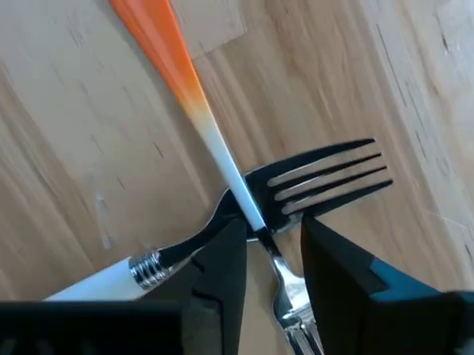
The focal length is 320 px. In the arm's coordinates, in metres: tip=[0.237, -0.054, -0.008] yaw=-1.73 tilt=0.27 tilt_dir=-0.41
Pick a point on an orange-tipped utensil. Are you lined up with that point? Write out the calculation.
Orange-tipped utensil: pixel (146, 15)
Going straight down, the gripper lands at: (272, 227)
Error right in the image ≈ -0.043 m
Error up in the image ≈ 0.071 m
Image right, in the arm's axes = (cos(yaw), sin(yaw)) = (cos(-1.73), sin(-1.73)) = (-0.159, -0.987)
Image up, in the arm's axes = (-sin(yaw), cos(yaw)) = (0.987, -0.159)
Move = error right × image right + error up × image up = -0.043 × (-0.159, -0.987) + 0.071 × (0.987, -0.159) = (0.077, 0.031) m
New position = tip + move = (0.237, -0.054) + (0.077, 0.031) = (0.314, -0.023) m
Length of the move = √(0.077² + 0.031²) = 0.083 m
Lined up (within 0.02 m)? 0.083 ≥ 0.02, so no
